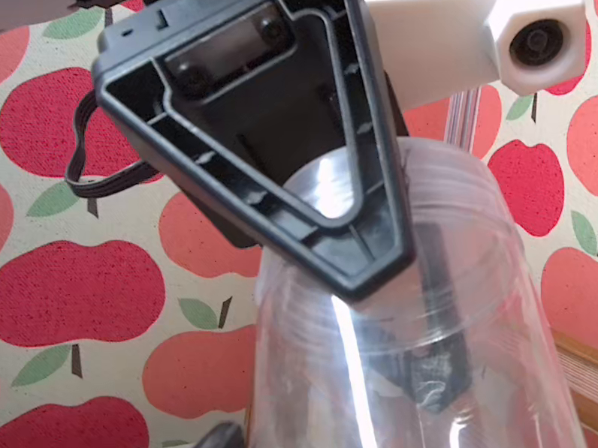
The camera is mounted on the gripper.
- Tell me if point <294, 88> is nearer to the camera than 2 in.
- No
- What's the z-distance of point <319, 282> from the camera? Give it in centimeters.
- 9.2 cm
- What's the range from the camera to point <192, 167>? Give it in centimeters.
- 10.9 cm
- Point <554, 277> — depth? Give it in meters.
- 0.667 m
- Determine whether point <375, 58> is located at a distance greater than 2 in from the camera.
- Yes
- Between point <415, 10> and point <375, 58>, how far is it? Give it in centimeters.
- 4.3 cm
